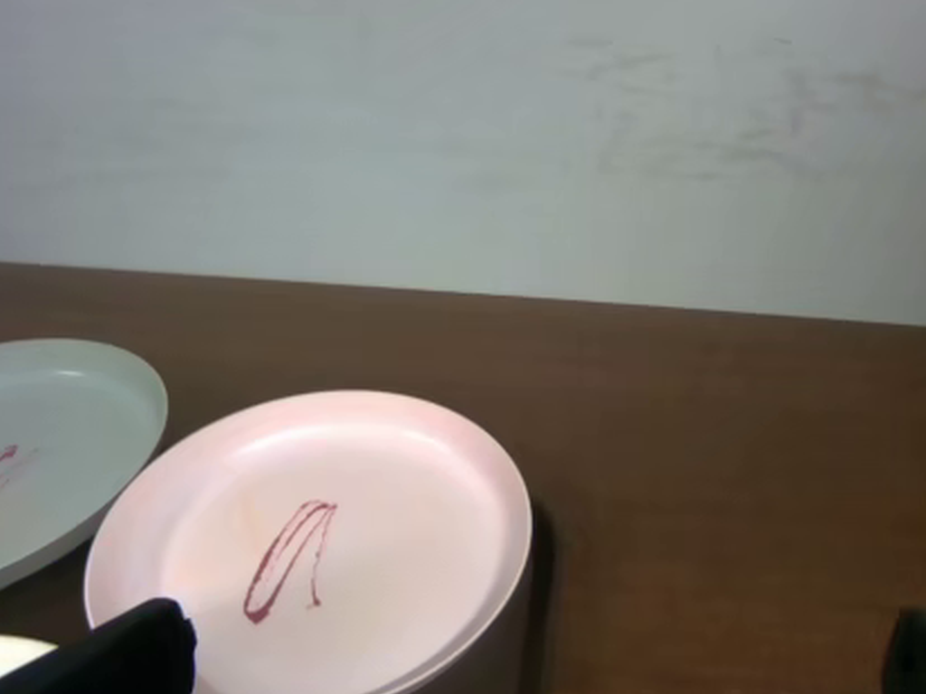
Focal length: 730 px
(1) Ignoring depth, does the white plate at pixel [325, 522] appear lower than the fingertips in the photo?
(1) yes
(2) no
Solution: 2
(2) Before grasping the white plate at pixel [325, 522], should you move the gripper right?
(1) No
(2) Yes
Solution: 1
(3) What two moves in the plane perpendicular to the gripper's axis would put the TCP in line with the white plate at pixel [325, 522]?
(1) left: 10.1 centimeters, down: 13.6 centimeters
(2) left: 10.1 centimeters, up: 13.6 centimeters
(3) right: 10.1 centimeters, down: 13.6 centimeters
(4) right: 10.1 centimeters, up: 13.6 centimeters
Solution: 1
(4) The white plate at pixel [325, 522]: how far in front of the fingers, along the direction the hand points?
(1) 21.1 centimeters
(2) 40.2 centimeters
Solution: 1
